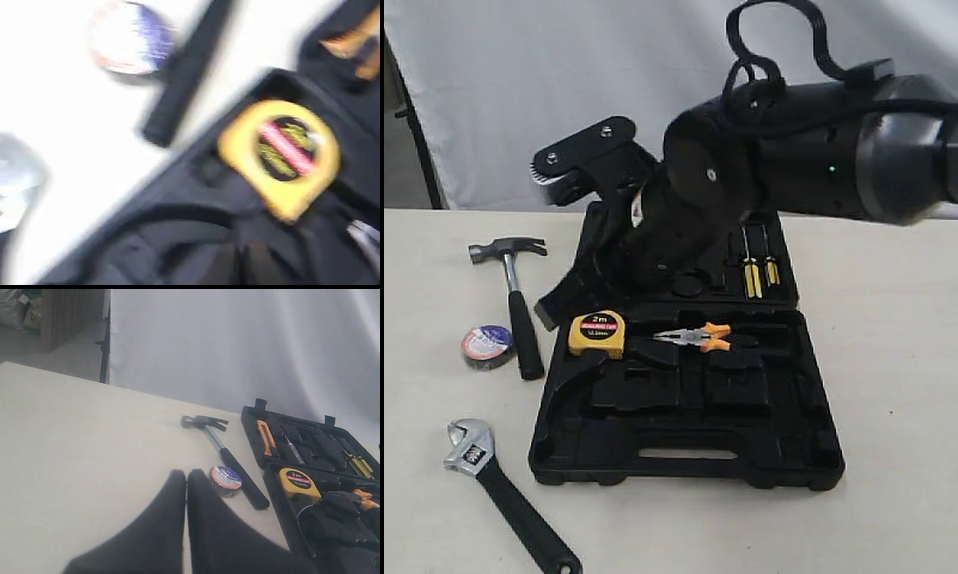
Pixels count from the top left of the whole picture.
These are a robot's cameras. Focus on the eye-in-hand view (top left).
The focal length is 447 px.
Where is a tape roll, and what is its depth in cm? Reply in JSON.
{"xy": [129, 35], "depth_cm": 30.9}
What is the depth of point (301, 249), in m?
0.260
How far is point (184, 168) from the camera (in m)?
0.262
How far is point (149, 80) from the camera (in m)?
0.301
